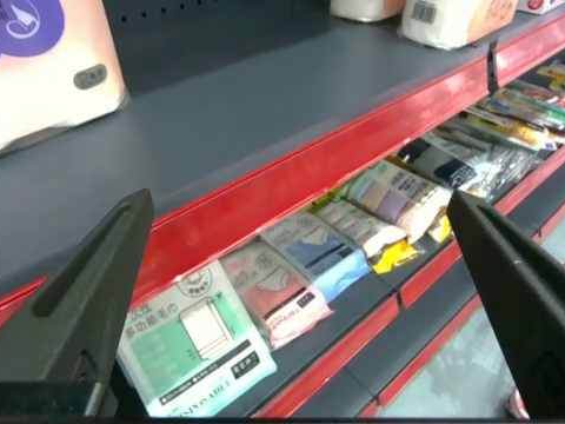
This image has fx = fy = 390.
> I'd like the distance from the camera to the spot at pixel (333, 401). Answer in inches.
36.0 inches
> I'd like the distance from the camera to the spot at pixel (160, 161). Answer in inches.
9.9 inches
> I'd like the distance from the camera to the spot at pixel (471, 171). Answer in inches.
30.0 inches
